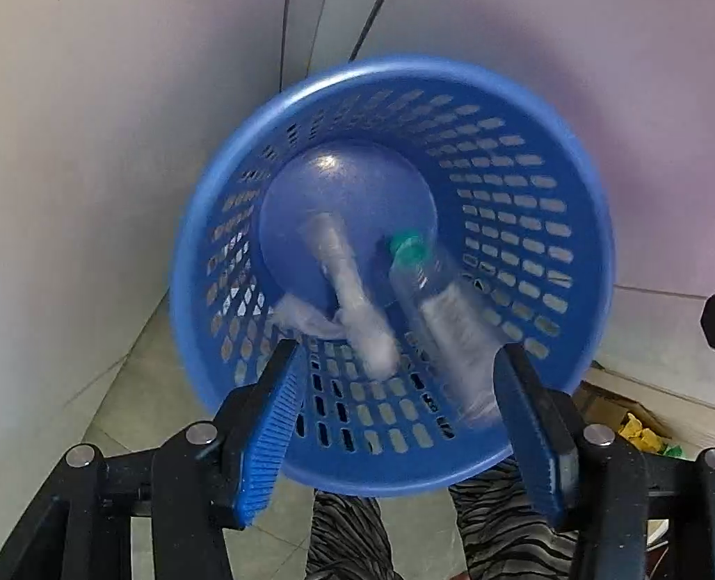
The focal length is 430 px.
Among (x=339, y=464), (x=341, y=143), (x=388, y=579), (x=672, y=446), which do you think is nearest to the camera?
(x=339, y=464)

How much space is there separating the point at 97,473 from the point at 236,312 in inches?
8.36

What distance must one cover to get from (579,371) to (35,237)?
1.011ft

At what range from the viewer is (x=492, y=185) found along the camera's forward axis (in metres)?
0.293

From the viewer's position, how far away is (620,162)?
238mm

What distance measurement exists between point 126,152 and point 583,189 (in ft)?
0.820

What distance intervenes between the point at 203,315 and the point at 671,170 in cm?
28.1

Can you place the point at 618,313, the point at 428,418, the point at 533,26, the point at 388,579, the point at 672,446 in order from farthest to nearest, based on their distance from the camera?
the point at 672,446 → the point at 618,313 → the point at 388,579 → the point at 428,418 → the point at 533,26

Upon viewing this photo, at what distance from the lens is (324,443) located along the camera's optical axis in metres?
0.268

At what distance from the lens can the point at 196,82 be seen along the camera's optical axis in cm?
21.5

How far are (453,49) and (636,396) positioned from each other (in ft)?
2.564

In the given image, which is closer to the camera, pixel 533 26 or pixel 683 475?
pixel 683 475

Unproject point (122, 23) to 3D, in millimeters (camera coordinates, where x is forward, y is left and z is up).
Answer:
(116, 89, 92)

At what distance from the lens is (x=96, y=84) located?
0.131 meters

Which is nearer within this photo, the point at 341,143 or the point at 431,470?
the point at 431,470

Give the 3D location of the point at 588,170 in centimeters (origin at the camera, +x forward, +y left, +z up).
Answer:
(20.0, -12.3, 6.2)

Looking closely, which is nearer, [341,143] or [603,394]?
[341,143]

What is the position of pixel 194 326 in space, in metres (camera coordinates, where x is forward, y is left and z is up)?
(0.183, 0.073, -0.017)

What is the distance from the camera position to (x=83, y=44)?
0.106 metres

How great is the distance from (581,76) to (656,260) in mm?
199

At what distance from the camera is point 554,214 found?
0.248 metres

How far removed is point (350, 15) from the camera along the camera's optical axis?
0.285 m

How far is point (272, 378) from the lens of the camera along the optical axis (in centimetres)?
10.1
